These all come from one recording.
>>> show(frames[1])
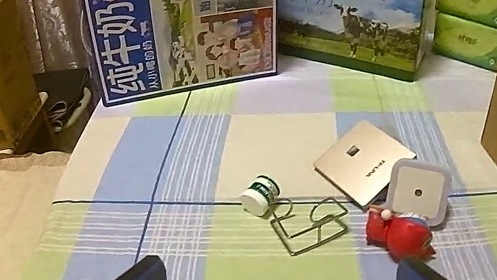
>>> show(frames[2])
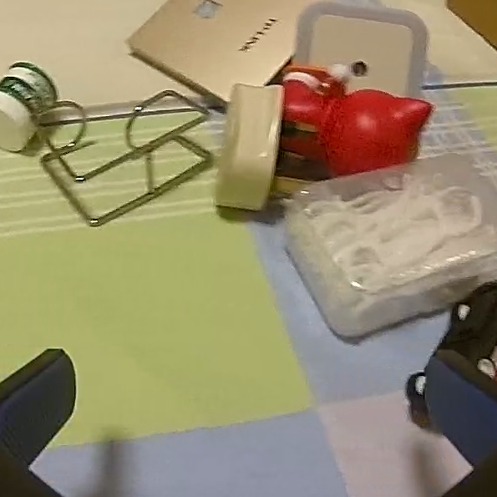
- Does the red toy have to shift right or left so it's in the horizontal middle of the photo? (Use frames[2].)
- left
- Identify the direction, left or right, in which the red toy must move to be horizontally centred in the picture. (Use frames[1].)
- left
